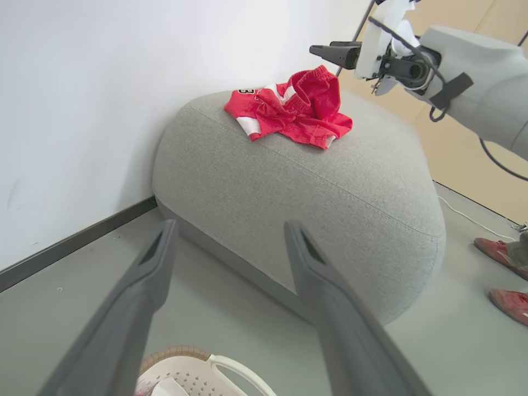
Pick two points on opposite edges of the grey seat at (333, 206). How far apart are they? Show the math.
Physical span: about 52.8 cm
Endpoints: (185, 105), (433, 275)
Apparent span = sqrt((433 - 185)^2 + (275 - 105)^2) = 301 px
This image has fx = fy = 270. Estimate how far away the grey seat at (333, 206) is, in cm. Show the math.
Depth = focal length * physical span / apparent span = 270 * 52.8 / 301 = 47.4 cm
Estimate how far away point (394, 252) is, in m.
0.411
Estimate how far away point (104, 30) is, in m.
0.379
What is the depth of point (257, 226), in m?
0.500
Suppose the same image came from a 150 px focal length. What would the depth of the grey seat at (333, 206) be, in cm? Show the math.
Depth = focal length * physical span / apparent span = 150 * 52.8 / 301 = 26.3 cm
